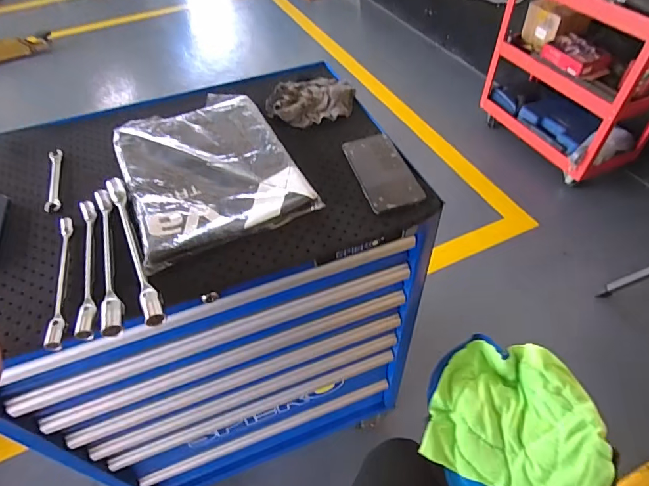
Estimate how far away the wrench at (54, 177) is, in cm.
64.3
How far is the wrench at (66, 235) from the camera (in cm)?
51.6
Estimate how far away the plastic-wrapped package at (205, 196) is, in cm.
63.9
